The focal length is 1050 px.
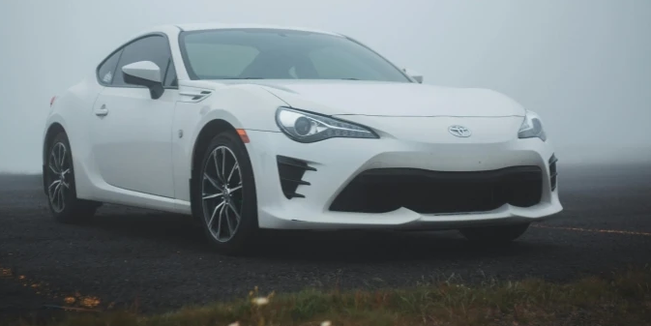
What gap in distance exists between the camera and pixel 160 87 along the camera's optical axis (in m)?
6.94

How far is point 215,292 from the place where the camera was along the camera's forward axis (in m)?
4.87

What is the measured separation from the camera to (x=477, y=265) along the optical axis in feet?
19.3

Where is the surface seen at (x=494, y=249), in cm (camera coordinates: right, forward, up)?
(108, 673, -55)

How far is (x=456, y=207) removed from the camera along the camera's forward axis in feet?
19.5

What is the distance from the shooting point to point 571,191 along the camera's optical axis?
12.9m

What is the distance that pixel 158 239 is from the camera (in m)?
7.25

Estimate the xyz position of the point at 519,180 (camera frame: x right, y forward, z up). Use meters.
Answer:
(1.14, 6.20, -0.10)

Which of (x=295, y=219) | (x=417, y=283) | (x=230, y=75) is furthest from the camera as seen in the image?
(x=230, y=75)

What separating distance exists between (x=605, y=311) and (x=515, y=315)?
16.8 inches

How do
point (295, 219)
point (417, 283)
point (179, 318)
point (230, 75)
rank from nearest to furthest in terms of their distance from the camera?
point (179, 318), point (417, 283), point (295, 219), point (230, 75)

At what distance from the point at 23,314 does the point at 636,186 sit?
10.8 m

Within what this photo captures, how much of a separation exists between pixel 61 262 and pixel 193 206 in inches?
35.2

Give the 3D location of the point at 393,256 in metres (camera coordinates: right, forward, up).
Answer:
(0.40, 6.29, -0.56)

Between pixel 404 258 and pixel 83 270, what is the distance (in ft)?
6.05

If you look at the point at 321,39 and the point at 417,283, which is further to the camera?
the point at 321,39

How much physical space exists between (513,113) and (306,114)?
4.58 feet

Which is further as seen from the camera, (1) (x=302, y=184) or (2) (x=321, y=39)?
(2) (x=321, y=39)

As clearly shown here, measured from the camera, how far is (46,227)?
319 inches

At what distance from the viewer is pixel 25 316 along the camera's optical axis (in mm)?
4153

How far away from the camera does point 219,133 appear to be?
6266 millimetres

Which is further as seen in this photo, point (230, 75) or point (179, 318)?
point (230, 75)

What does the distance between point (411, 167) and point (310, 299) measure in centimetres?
165
